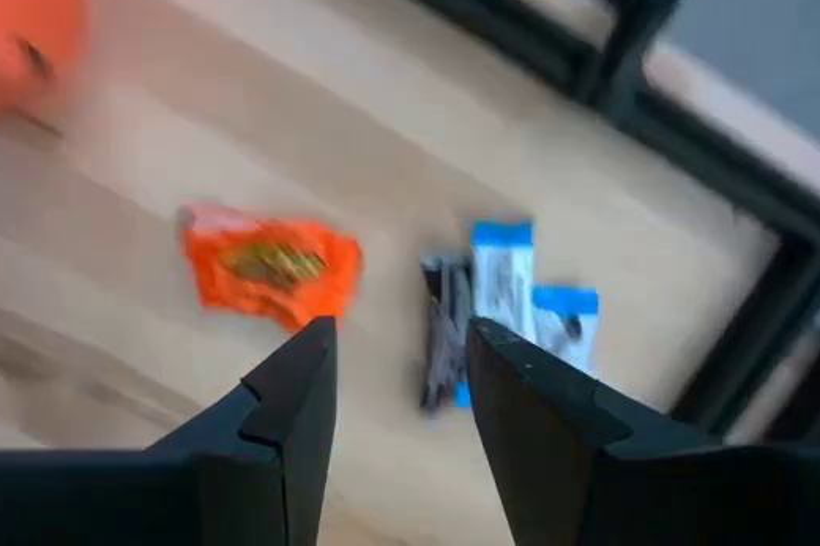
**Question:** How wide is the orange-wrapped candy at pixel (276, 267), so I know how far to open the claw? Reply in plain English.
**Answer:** The orange-wrapped candy at pixel (276, 267) has a width of 1.7 in.

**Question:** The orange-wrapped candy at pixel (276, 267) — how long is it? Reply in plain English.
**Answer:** Physically, the orange-wrapped candy at pixel (276, 267) is about 2.9 in in length.

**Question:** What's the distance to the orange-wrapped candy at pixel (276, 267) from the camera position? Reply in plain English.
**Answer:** From the lens, the orange-wrapped candy at pixel (276, 267) is about 9.0 in away.

